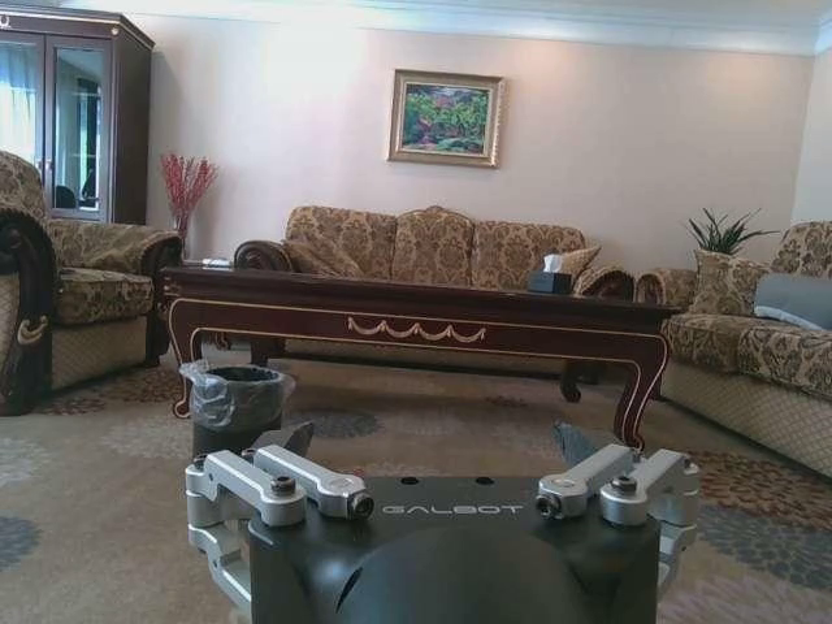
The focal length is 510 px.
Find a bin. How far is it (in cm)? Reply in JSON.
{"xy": [235, 402], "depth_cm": 118.6}
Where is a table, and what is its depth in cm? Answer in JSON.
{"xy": [416, 326], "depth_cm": 168.7}
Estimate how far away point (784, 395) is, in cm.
167.4
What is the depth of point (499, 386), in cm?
263.8
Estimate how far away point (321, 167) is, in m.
3.75
